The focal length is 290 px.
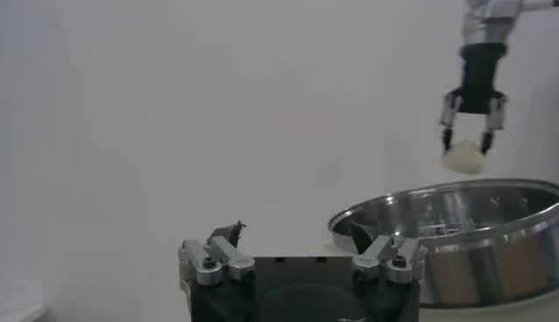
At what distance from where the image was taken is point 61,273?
63.2 centimetres

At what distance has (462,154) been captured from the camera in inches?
18.47

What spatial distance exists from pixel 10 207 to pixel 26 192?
0.044 meters

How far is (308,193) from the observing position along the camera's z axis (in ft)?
2.317

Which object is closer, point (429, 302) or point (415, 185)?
point (429, 302)

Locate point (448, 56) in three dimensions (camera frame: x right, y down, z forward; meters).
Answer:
(0.441, -0.277, 0.749)

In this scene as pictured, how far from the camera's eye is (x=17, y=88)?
0.611 metres

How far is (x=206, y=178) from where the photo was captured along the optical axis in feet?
2.203

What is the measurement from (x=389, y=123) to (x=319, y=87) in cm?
20.4

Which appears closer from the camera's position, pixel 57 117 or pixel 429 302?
pixel 429 302

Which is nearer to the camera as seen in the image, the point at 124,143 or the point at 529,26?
the point at 124,143

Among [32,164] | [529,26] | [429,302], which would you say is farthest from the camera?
[529,26]

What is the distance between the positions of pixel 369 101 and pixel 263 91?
26.9 centimetres

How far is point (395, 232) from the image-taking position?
20.35 inches

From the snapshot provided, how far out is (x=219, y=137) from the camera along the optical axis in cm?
67.4

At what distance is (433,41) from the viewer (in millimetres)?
743

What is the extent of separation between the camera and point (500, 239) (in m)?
0.267

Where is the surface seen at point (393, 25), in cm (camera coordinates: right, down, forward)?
(28.8, -34.7, 72.9)

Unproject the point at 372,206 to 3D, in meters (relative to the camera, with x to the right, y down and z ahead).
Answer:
(0.165, 0.079, 0.519)

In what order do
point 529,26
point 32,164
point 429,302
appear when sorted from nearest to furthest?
point 429,302, point 32,164, point 529,26

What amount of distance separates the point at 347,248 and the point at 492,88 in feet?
1.134

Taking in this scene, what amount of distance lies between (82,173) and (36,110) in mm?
165

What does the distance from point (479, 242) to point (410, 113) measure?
1.739 feet
